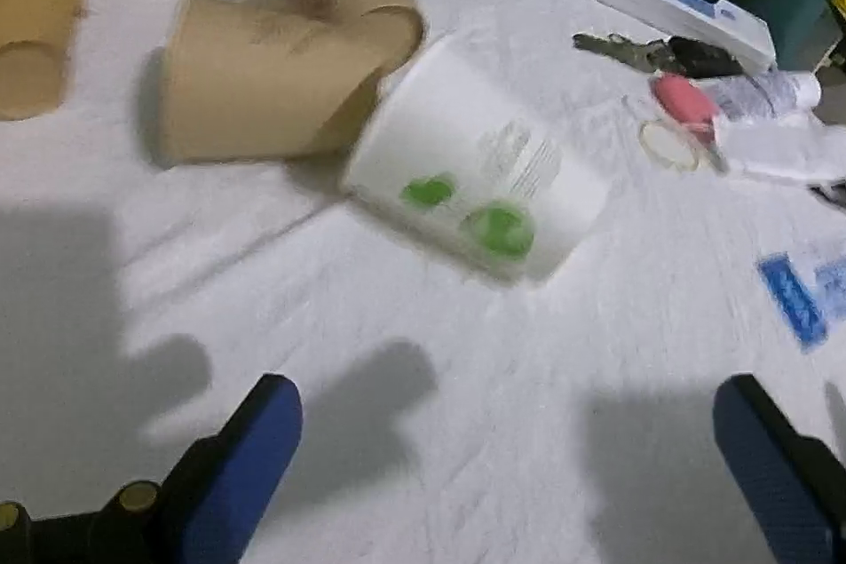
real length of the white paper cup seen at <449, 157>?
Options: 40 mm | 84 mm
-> 84 mm
